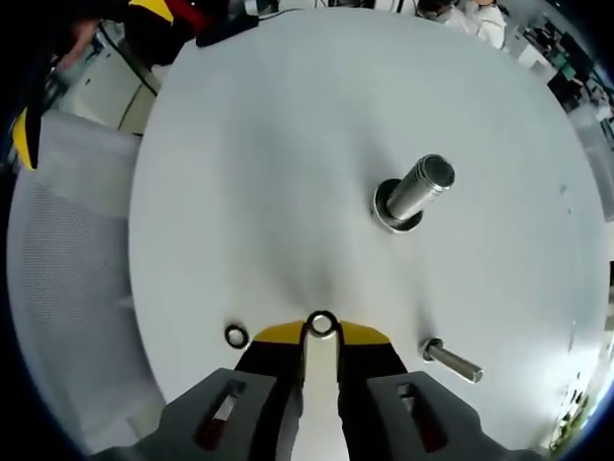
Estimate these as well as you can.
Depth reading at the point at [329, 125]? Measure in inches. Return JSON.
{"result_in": 6.2}
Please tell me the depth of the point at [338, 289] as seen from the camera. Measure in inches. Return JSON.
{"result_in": 5.1}
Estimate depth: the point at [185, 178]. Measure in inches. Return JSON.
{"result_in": 6.1}
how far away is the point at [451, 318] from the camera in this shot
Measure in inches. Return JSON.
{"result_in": 4.7}
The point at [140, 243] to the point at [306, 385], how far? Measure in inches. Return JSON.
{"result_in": 7.1}
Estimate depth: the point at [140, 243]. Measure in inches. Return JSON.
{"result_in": 5.8}
